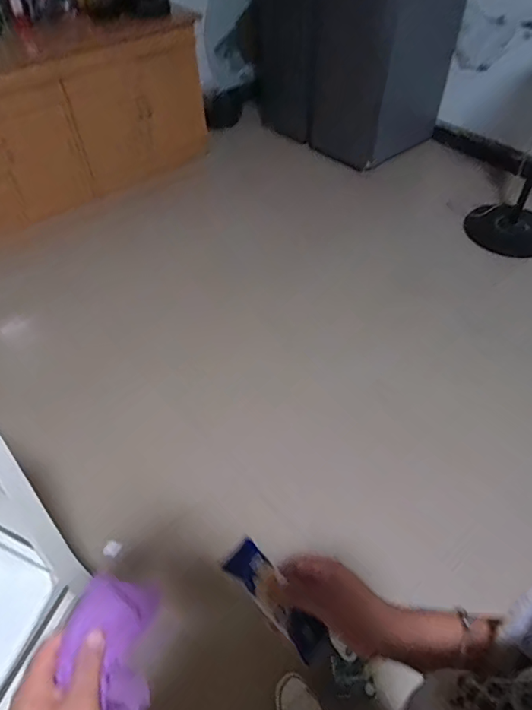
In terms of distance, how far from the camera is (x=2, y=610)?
113.7cm

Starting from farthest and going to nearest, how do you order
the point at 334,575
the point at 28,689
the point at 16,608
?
the point at 16,608 → the point at 334,575 → the point at 28,689

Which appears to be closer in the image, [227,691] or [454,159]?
[227,691]

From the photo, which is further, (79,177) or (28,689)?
(79,177)

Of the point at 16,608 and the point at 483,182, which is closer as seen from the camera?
the point at 16,608

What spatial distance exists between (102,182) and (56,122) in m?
0.337

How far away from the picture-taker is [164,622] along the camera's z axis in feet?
4.202

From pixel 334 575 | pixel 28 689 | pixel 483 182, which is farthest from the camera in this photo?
pixel 483 182

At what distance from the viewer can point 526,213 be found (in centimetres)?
226.1

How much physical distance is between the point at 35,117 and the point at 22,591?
2.093m

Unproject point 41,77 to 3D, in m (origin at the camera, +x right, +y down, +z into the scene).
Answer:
(-1.034, -1.280, 2.152)

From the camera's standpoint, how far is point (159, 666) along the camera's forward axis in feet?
3.999

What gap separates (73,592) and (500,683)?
3.295 ft

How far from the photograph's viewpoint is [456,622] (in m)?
0.410

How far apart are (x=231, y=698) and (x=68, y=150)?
2429mm

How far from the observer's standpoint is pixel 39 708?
340mm

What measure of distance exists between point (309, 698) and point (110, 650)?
3.049 feet

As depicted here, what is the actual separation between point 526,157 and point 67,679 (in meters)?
2.853

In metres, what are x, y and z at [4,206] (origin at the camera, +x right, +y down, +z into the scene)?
(-1.293, -0.736, 2.314)

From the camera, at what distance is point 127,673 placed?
0.438 m

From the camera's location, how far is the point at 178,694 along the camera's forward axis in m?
1.194

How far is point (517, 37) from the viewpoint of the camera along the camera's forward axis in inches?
87.72

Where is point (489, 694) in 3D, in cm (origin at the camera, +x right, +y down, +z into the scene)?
(13.2, 20.1, 27.7)
